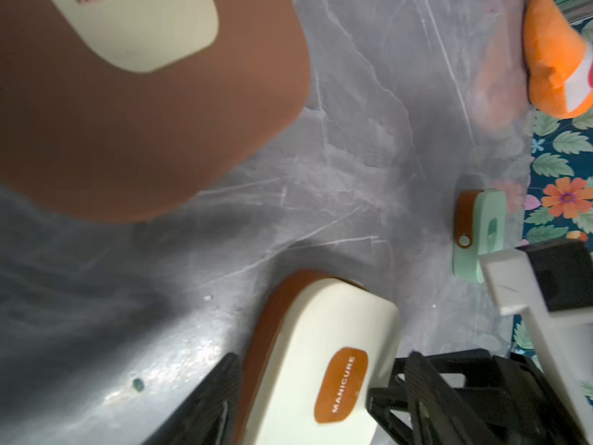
gripper axis vs the brown case located at (118, 134): inside 5.1 centimetres?
nope

Is the mint green case located at (480, 231) inside 50 centimetres of the manipulator's finger tips?
yep

